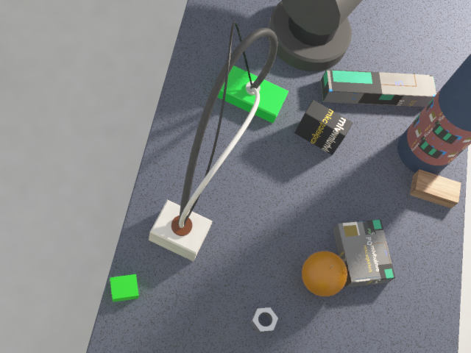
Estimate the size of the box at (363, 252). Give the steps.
True span ≈ 9.5 cm
Opposite edges: (357, 221), (370, 284)
Span in pixels = √((370 - 357)² + (284 - 221)²) = 64 px
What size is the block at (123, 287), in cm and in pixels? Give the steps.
True span ≈ 3.5 cm
Opposite edges: (111, 289), (137, 286)
Span in pixels = √((137 - 111)² + (289 - 286)²) = 26 px
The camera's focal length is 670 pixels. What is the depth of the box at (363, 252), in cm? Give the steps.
Depth = focal length · true span / span in pixels = 670 · 9.5 / 64 = 99.5 cm
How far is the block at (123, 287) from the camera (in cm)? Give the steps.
Depth = focal length · true span / span in pixels = 670 · 3.5 / 26 = 90.2 cm
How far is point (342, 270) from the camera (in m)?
0.95
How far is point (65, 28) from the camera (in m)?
2.04
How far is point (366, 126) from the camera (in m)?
1.12
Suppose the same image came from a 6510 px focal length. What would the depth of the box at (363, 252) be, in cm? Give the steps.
Depth = focal length · true span / span in pixels = 6510 · 9.5 / 64 = 966.3 cm
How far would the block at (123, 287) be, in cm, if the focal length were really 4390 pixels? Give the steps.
Depth = focal length · true span / span in pixels = 4390 · 3.5 / 26 = 591.0 cm
